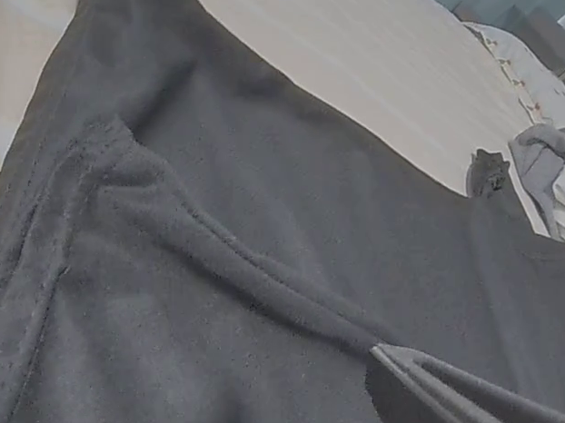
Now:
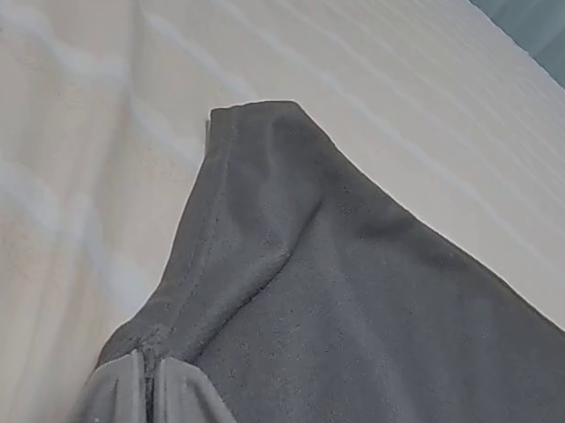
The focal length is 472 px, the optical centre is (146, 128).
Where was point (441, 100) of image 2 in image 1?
out of view
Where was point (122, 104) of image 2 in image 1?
out of view
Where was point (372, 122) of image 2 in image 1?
[237, 0]
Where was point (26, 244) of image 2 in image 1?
out of view
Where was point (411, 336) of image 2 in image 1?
[296, 180]
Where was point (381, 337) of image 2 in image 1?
[269, 180]
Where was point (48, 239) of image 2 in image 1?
out of view
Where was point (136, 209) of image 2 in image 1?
[12, 74]
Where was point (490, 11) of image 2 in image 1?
out of view
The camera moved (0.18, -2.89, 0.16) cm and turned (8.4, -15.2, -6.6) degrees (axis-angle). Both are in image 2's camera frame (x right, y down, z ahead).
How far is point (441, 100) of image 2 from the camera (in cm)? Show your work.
Match in image 1: out of view, so can't triangulate
Depth by eye ~ 41.8 cm
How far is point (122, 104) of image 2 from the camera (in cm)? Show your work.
Match in image 1: out of view, so can't triangulate
Depth by eye ~ 21.4 cm
